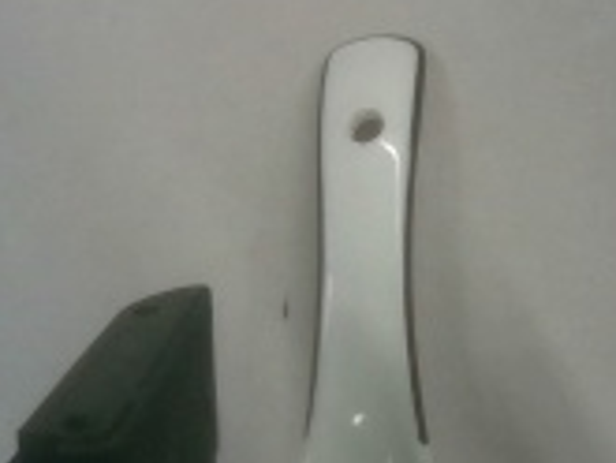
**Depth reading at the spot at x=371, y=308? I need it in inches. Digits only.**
4.8

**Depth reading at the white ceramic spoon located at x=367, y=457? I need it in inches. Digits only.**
4.7

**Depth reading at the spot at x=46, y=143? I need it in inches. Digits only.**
5.9

